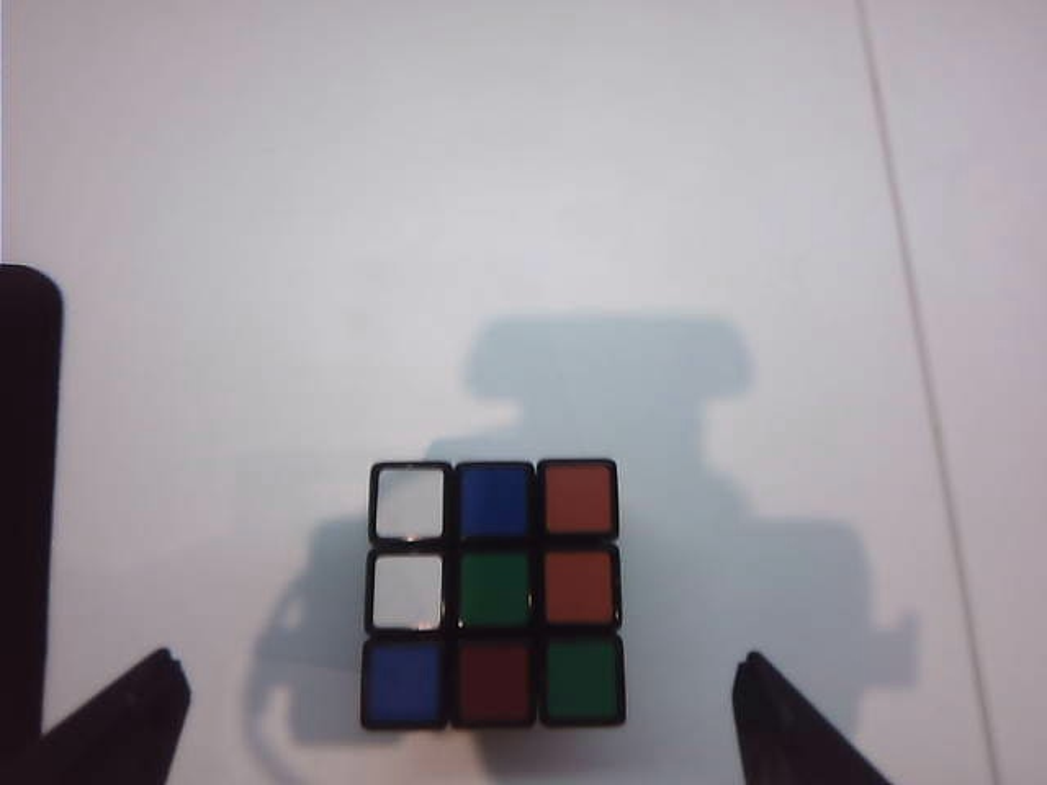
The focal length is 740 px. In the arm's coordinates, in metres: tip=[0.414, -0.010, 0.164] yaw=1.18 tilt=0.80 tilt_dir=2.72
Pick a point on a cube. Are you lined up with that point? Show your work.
Cube: at (401, 695)
Going straight down, the gripper lands at: (485, 638)
Error right in the image ~ -0.018 m
Error up in the image ~ -0.012 m
Image right, in the arm's axes = (cos(yaw), sin(yaw)) = (cos(1.18), sin(1.18)) = (0.381, 0.925)
Image up, in the arm's axes = (-sin(yaw), cos(yaw)) = (-0.925, 0.381)
Move = error right * image right + error up * image up = -0.018 * (0.381, 0.925) + (-0.012) * (-0.925, 0.381) = (0.004, -0.021) m
Target = tip + move = (0.414, -0.010) + (0.004, -0.021) = (0.418, -0.031) m
Length of the move = sqrt(0.004**2 + (-0.021)**2) = 0.021 m
Lined up (within 0.02 m)? 0.021 >= 0.02, so no
